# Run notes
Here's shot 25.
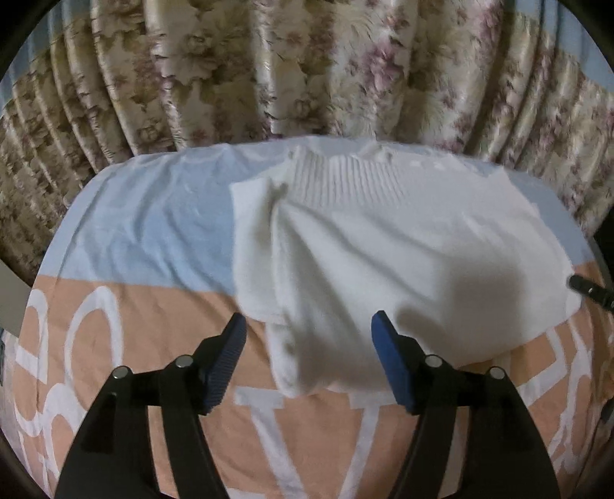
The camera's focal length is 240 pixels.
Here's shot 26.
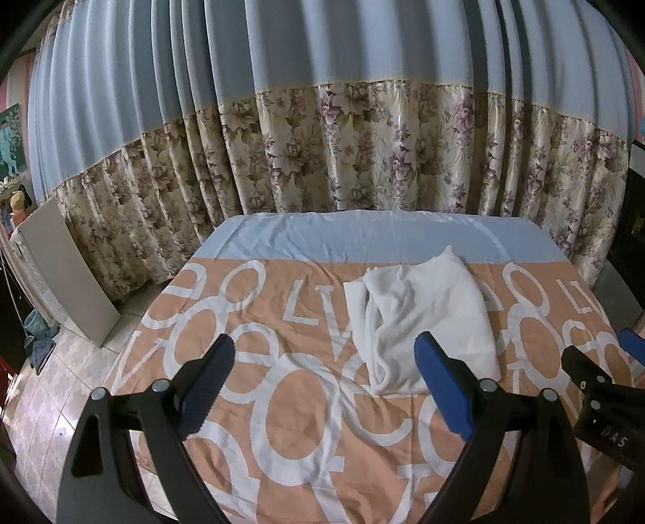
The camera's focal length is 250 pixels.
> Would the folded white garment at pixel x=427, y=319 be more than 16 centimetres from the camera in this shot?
yes
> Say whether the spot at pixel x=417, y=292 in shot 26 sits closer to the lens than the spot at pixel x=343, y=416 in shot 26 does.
no
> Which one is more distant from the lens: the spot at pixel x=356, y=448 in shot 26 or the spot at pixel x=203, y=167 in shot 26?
the spot at pixel x=203, y=167 in shot 26
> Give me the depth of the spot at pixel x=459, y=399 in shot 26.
6.7 centimetres
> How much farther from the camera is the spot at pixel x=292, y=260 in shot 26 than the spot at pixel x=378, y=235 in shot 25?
34.5 centimetres
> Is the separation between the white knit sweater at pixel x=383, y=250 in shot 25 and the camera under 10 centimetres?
no
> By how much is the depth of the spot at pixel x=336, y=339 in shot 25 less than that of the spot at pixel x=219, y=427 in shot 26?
10.7 centimetres
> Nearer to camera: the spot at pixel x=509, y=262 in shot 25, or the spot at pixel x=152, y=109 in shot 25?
the spot at pixel x=509, y=262 in shot 25
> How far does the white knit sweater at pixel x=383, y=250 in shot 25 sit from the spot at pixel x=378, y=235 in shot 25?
1.7 centimetres
